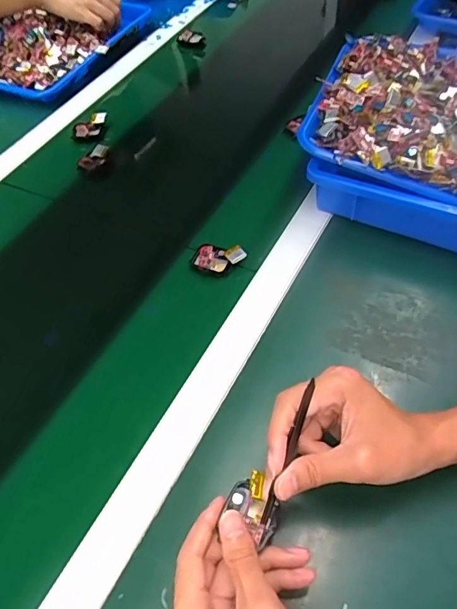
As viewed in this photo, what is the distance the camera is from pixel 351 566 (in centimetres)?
35.7

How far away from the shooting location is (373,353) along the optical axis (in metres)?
0.46

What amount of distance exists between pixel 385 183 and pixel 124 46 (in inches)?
23.34

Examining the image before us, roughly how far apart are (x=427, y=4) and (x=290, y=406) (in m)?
0.82

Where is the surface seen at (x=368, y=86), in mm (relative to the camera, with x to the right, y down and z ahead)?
(161, -250, 545)

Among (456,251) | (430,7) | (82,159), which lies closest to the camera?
(456,251)

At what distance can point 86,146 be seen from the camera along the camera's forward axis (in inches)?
27.92

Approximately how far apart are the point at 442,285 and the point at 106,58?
2.203ft

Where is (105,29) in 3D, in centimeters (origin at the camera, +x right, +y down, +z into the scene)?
(-21.9, -49.0, 85.0)

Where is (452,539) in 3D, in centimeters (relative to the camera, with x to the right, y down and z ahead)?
(17.0, 17.9, 36.2)

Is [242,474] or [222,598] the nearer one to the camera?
[222,598]

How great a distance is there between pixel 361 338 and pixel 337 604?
0.23 meters

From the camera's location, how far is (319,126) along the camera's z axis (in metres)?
0.53

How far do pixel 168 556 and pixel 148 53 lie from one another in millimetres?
803

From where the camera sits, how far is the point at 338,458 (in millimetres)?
322

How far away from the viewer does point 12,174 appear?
0.67 m

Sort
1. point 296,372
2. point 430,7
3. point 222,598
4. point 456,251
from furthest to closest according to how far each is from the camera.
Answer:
1. point 430,7
2. point 456,251
3. point 296,372
4. point 222,598

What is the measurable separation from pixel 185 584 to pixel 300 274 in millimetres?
326

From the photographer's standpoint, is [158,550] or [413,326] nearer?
[158,550]

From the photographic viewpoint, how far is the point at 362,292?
0.51m

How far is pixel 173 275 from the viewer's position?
1.770 feet

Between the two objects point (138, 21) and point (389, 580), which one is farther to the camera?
point (138, 21)

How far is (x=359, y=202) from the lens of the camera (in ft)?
1.73
